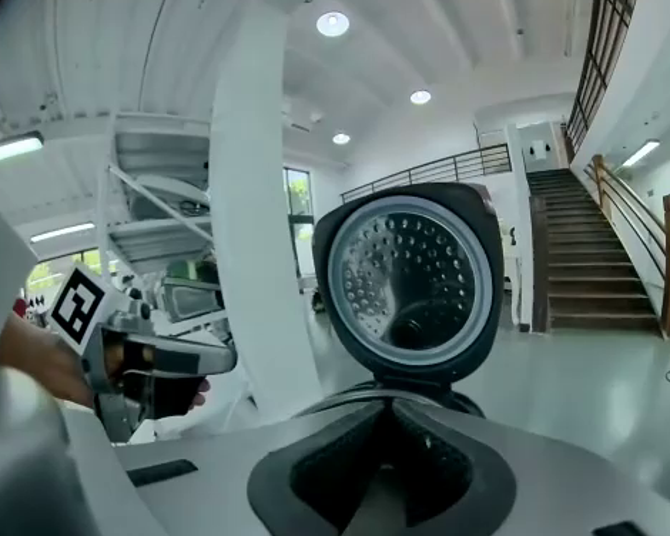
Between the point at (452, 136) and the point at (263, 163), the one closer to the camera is the point at (263, 163).
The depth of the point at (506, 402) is 0.87 m.
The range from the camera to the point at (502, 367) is 1.19 m.
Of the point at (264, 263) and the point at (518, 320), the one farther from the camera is the point at (518, 320).
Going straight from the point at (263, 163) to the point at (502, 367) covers 1.96 m.
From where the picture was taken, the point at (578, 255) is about 1.63 m away.
